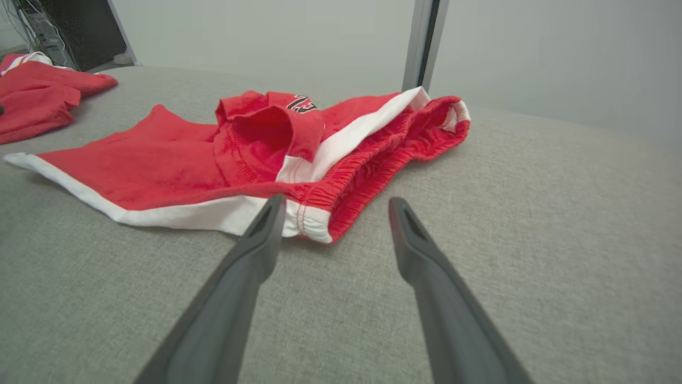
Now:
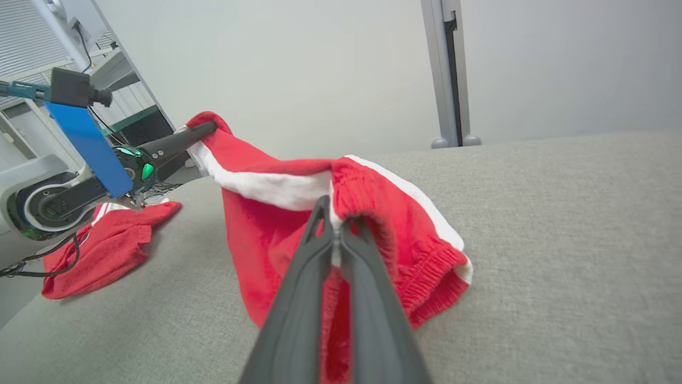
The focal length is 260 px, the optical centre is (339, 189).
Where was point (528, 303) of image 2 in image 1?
[449, 201]
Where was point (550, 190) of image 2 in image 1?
[483, 137]
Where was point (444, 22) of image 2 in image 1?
out of view
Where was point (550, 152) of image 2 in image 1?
[490, 115]
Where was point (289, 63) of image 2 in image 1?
out of view
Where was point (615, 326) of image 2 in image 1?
[506, 224]
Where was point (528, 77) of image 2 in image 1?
[490, 61]
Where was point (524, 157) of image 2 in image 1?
[470, 114]
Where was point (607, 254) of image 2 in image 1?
[512, 183]
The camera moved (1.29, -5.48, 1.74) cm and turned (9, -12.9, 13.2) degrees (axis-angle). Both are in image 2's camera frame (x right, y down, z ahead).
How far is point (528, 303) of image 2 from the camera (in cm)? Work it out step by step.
Match in image 1: (449, 201)
Lens distortion: small
Corrected for the turn = (449, 201) rotated by (-9, 12.9, -13.2) degrees = (533, 210)
Parallax in y = 210 - 303 = -93 px
Pixels from centre = 210 - 189 = 21 px
Depth = (focal length * move down - pixels from centre * move ahead) / parallax = (260 * (-5.48) - 21 * 1.74) / (-93) = (-1424.8 - 36.54) / (-93) = -1461.34 / (-93) = 15.7 cm
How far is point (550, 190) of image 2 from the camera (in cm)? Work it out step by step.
Match in image 1: (483, 137)
Lens distortion: small
Corrected for the turn = (483, 137) rotated by (-9, 12.9, -13.2) degrees = (551, 131)
Parallax in y = 131 - 190 = -59 px
Pixels from centre = 131 - 189 = -58 px
Depth = (focal length * move down - pixels from centre * move ahead) / parallax = (260 * (-5.48) - (-58) * 1.74) / (-59) = (-1424.8 - (-100.92)) / (-59) = -1323.88 / (-59) = 22.4 cm
